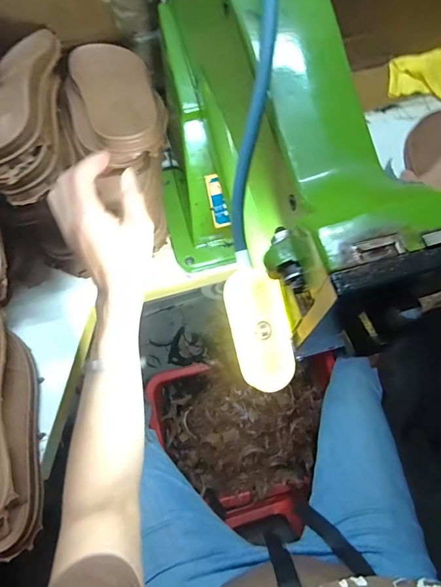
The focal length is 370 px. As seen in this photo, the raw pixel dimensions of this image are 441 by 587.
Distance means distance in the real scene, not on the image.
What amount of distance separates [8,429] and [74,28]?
0.555m

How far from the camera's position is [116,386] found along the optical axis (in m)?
0.359

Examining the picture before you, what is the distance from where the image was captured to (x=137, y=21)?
560mm

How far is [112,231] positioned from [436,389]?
1.241 m

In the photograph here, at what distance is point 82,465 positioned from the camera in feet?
1.133

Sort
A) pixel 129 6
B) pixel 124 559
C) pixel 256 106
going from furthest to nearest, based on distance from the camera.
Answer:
pixel 129 6 → pixel 124 559 → pixel 256 106

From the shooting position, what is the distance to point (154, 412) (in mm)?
1041

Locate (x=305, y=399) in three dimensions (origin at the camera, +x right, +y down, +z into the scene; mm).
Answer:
(245, 303, 1058)

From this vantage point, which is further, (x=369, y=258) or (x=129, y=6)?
(x=129, y=6)

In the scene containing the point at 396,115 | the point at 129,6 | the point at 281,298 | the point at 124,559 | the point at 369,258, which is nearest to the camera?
the point at 369,258

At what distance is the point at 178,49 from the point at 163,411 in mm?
897

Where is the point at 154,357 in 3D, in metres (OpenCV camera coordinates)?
(-0.242, 0.232, 1.341)

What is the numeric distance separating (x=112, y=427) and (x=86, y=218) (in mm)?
202

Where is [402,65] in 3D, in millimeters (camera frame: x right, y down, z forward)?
(349, -439, 709)

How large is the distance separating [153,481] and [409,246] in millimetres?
579

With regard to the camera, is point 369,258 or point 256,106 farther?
point 256,106

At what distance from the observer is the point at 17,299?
1.751 feet

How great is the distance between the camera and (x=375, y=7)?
2.286 feet

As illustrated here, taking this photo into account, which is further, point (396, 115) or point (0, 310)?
point (396, 115)

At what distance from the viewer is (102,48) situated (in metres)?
0.545

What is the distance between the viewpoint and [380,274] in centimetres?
15.7

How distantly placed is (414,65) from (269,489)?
1.007m

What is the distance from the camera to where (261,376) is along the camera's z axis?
231 mm
